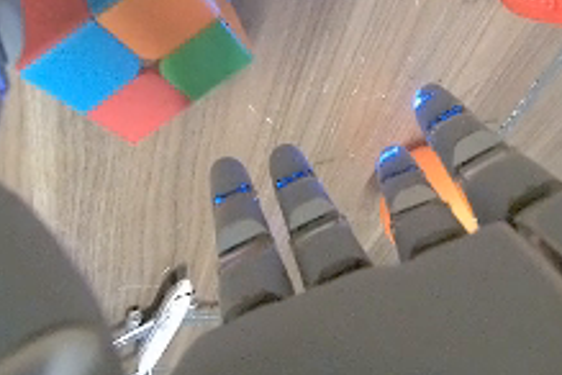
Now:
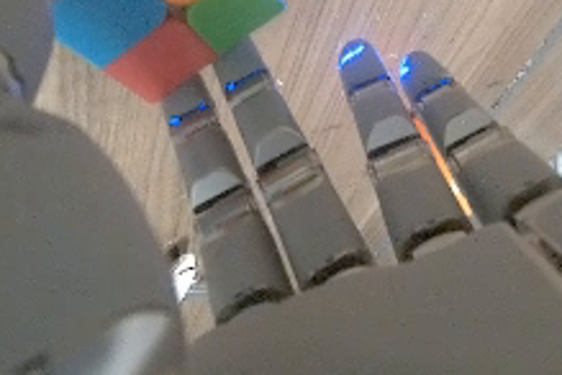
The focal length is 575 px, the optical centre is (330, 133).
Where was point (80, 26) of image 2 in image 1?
[64, 79]
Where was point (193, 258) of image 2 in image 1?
[192, 281]
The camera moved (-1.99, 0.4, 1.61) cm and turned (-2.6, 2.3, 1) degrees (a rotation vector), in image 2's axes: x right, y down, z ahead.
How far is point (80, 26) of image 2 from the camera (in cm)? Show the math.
In image 1: (64, 79)
Lens distortion: small, but non-square pixels can throw off triangulation
Depth by eye ≈ 13.2 cm
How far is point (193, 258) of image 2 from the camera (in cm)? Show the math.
In image 1: (192, 281)
Lens distortion: small, but non-square pixels can throw off triangulation
Depth by eye ≈ 37.3 cm
